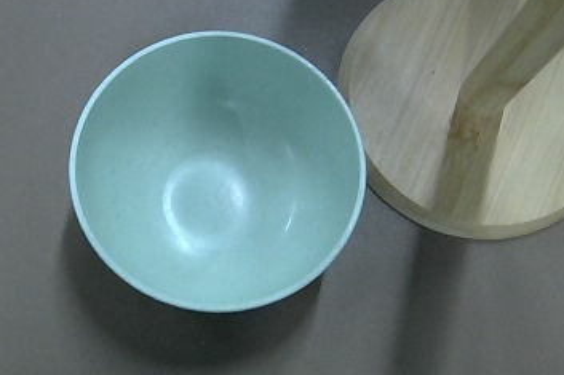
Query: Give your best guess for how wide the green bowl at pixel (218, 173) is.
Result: Roughly 13.4 cm.
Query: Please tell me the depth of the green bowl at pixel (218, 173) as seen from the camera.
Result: It's 38.1 cm away.
